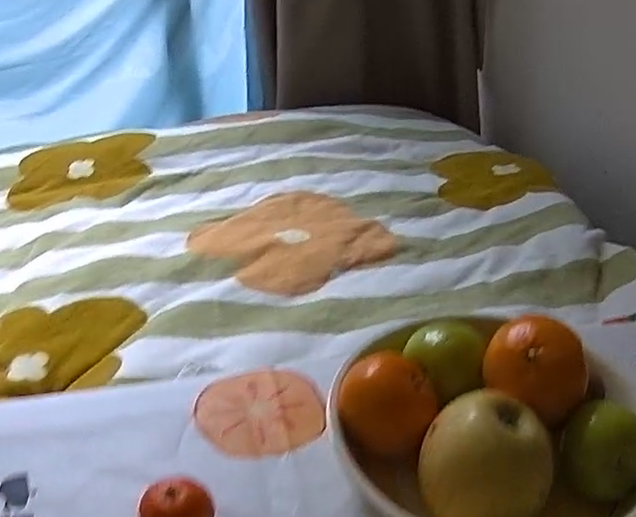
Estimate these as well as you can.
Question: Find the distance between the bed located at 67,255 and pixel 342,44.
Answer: 0.872 meters

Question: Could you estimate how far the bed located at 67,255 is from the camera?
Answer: 0.981 meters

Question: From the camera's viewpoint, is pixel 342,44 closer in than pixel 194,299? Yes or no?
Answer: no

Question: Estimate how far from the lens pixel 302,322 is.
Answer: 0.837 meters

